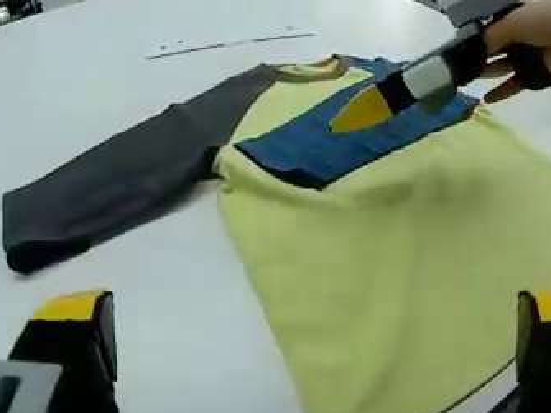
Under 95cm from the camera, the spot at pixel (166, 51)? yes
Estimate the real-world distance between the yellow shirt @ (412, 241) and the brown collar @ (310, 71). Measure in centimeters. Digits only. 27.7
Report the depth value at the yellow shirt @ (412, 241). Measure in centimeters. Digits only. 24.8
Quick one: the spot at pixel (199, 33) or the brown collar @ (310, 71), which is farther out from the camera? spot at pixel (199, 33)
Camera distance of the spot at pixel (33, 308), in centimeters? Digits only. 19.9
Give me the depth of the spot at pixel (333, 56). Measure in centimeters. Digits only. 46.7
